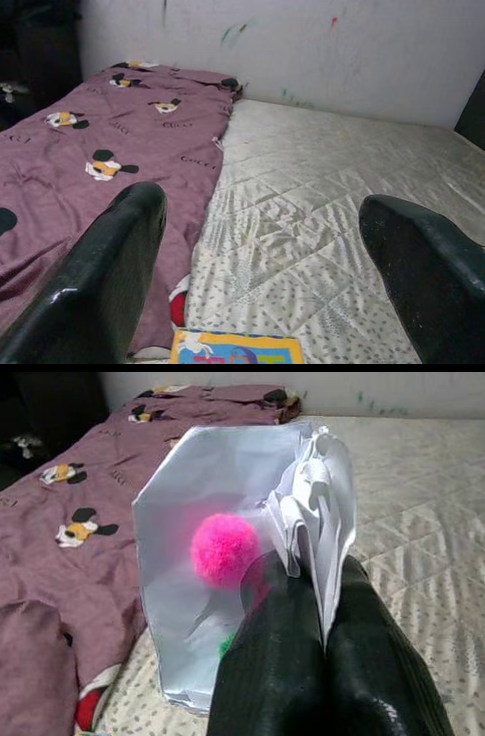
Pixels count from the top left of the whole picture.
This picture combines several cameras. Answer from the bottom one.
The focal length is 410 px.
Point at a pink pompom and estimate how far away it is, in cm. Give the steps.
Pixel: (222, 548)
Opposite edges: (203, 578), (243, 518)
Apparent size = sqrt((243 - 203)^2 + (578 - 518)^2) = 72 px
Actual size: about 2.0 cm
Depth = focal length * actual size / apparent size = 410 * 2.0 / 72 = 11.4 cm
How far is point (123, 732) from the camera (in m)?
0.494
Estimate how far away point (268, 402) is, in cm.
128.6
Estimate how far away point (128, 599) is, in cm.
64.0
